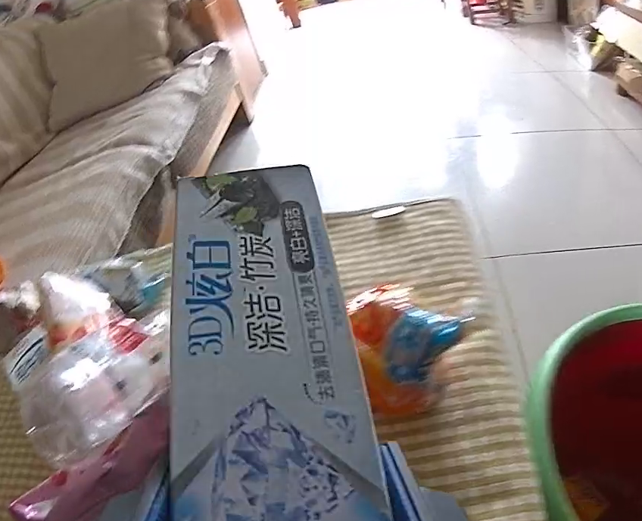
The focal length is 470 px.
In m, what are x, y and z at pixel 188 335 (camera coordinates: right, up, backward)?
(-0.034, -0.019, -0.115)

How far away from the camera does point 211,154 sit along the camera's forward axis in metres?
1.421

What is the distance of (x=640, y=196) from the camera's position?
106.9 cm

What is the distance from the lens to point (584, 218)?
104.8 cm

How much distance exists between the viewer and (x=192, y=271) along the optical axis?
13.0cm

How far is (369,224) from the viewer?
1.431 feet

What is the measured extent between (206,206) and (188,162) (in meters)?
1.123

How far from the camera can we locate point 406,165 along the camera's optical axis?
54.62 inches

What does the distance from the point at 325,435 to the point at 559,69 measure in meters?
2.251

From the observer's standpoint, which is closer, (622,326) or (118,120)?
(622,326)

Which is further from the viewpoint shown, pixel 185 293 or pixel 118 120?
pixel 118 120

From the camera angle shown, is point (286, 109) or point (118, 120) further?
point (286, 109)

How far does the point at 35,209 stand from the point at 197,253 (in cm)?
95.5

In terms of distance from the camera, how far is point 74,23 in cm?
136.8

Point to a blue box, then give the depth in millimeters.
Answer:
[272,391], 106 millimeters

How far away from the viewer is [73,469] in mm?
222

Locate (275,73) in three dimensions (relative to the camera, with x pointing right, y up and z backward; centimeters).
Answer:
(-23.5, 105.3, -245.6)

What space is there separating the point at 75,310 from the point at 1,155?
3.746ft
